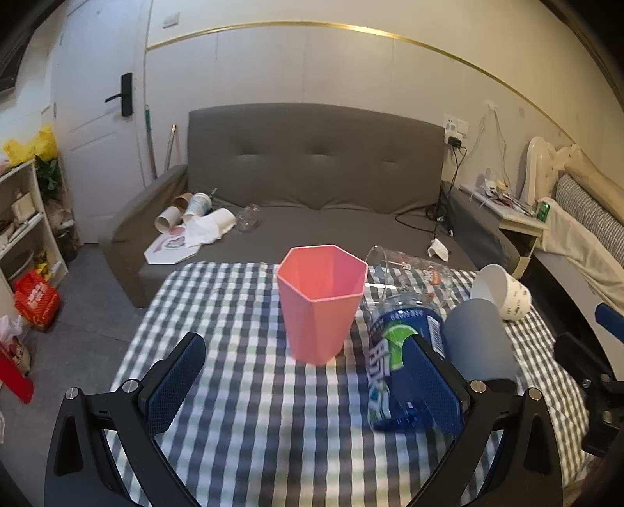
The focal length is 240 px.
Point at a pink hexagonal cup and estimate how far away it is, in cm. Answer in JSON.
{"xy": [321, 302], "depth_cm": 14.9}
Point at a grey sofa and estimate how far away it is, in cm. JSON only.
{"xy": [312, 175], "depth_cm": 94.3}
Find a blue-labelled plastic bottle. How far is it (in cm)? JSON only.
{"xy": [389, 364], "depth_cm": 15.3}
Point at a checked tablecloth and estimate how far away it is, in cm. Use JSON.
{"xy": [242, 429], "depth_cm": 15.4}
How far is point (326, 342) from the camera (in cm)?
18.2
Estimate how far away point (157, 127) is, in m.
0.888
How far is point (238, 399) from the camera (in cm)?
17.7
